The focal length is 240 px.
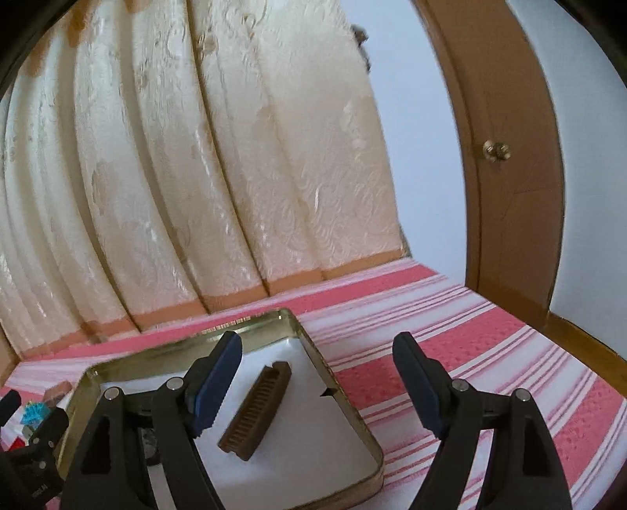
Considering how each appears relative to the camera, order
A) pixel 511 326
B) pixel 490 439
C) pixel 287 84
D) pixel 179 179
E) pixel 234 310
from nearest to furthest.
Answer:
pixel 490 439, pixel 511 326, pixel 287 84, pixel 179 179, pixel 234 310

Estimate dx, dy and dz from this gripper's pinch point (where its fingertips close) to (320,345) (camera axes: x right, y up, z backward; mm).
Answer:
(4, -49, -137)

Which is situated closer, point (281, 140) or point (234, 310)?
point (281, 140)

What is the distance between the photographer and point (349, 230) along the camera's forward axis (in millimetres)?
390

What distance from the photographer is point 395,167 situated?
0.441 meters

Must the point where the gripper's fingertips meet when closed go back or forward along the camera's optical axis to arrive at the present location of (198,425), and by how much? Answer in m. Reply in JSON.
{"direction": "back", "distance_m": 0.069}

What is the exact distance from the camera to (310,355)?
0.715 feet

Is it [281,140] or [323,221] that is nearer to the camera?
[281,140]

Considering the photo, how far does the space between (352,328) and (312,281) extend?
14.1 cm

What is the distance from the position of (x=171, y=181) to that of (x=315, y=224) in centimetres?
23.5

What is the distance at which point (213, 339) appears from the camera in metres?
0.244

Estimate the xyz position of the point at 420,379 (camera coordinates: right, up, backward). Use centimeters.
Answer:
(3.9, -4.2, -7.9)

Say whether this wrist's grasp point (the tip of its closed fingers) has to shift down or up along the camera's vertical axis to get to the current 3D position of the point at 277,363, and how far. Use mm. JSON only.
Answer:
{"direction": "down", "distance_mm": 51}

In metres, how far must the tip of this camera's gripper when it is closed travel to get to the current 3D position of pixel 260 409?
0.094

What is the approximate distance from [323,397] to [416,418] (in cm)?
8.0

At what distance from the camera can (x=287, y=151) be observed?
30.8 centimetres

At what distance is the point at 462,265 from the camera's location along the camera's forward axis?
56.8cm

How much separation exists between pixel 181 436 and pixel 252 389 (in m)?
0.150

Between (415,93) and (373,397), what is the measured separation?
56.5 cm

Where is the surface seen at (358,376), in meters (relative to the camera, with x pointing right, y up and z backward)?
(0.040, -0.101, -0.210)

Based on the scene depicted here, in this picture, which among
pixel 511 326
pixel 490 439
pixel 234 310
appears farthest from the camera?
pixel 234 310

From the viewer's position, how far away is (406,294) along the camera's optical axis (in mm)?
325

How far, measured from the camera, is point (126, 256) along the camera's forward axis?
303mm

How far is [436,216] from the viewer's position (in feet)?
1.645

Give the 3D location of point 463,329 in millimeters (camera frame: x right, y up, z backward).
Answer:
(166, -67, -230)

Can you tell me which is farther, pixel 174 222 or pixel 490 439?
pixel 174 222

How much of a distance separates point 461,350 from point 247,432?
0.211 meters
